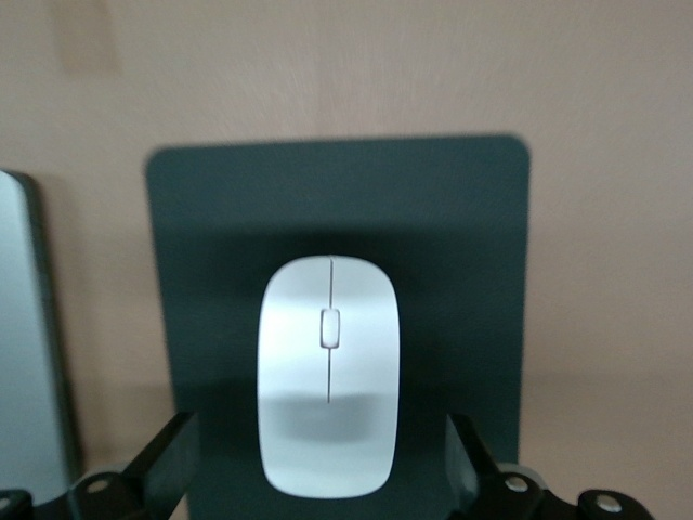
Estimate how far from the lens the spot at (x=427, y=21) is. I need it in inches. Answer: 6.6 inches
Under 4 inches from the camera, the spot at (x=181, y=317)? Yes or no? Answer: no
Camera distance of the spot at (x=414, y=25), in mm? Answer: 167 millimeters
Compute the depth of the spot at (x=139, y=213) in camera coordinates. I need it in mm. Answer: 177 millimeters
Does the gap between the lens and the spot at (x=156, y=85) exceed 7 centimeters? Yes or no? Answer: yes
